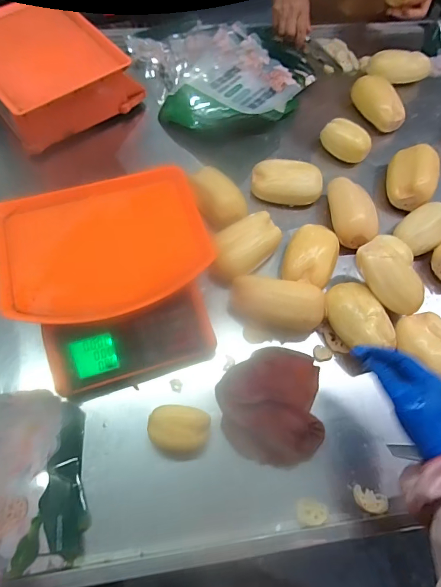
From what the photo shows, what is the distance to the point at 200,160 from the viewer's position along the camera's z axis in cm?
76.5

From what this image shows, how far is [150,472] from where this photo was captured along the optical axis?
52.3 centimetres

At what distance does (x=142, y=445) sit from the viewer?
53.7 cm

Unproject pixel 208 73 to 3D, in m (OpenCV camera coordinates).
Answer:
(-0.025, -0.475, 0.829)

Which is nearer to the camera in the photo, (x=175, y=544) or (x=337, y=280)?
(x=175, y=544)

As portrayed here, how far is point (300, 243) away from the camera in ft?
2.082

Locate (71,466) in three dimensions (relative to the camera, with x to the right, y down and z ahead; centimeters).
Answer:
(-19.8, 23.2, 51.3)

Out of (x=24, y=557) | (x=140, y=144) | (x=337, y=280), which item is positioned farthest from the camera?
(x=140, y=144)

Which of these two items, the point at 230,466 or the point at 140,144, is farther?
the point at 140,144

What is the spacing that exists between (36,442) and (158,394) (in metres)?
0.173

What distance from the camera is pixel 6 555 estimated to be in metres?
0.457

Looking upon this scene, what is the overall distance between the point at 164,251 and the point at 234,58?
57.3 cm

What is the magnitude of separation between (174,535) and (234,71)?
0.877 m

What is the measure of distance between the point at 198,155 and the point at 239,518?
63.7 centimetres

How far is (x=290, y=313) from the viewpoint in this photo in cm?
57.6

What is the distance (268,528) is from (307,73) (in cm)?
86.8

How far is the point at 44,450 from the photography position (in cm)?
51.7

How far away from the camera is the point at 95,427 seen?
541mm

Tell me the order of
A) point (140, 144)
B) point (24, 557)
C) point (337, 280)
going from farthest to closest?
1. point (140, 144)
2. point (337, 280)
3. point (24, 557)

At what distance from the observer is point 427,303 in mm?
658

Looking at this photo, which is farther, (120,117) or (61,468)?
(120,117)

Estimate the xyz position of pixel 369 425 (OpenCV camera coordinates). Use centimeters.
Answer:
(23.7, 21.1, 61.2)

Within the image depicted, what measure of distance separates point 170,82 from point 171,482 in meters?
0.801
